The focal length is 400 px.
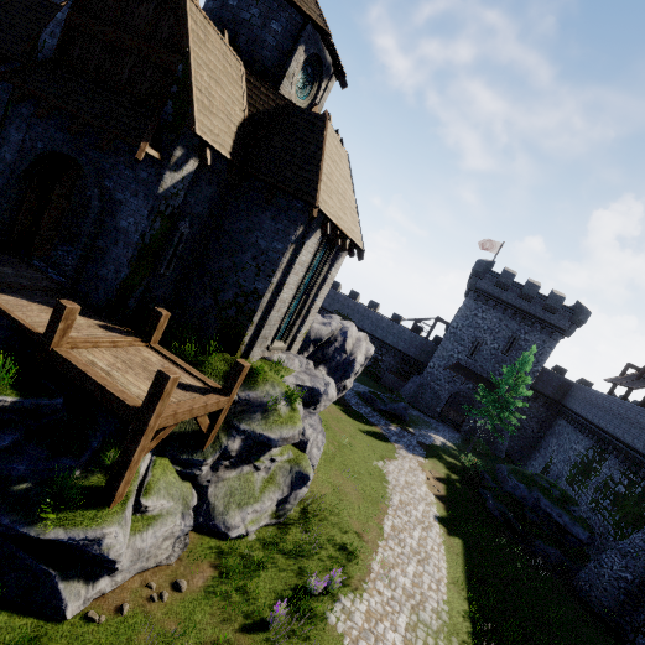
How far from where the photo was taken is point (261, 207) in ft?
44.9

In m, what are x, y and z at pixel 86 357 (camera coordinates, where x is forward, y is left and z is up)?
(9.35, 5.52, -0.83)

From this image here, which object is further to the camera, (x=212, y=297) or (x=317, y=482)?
(x=317, y=482)

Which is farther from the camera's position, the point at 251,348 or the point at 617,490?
the point at 617,490

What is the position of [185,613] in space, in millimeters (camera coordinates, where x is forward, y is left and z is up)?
(8724, 3118, -6622)

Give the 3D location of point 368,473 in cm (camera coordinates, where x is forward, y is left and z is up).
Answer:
(2018, -240, -790)

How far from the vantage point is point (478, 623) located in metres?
12.8

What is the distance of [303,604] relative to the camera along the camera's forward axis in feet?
33.4

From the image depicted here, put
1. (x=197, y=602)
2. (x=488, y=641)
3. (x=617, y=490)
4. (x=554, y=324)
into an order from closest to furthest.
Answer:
(x=197, y=602), (x=488, y=641), (x=617, y=490), (x=554, y=324)

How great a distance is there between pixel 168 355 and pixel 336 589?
8.54 meters

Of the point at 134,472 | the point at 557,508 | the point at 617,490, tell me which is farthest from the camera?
the point at 617,490

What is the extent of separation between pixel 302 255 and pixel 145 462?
321 inches

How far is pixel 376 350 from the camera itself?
48339 millimetres

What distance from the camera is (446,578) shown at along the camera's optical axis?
49.3 ft

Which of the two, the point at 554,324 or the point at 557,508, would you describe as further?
the point at 554,324

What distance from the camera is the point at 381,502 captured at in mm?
16817

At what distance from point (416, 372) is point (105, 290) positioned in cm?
3982

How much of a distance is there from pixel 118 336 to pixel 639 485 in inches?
1124

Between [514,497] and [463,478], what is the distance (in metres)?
3.61

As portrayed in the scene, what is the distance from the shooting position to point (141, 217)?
1141 cm

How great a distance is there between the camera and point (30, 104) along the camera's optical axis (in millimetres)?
12789

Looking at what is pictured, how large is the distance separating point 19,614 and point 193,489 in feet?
14.5

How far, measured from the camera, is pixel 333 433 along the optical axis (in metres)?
22.1
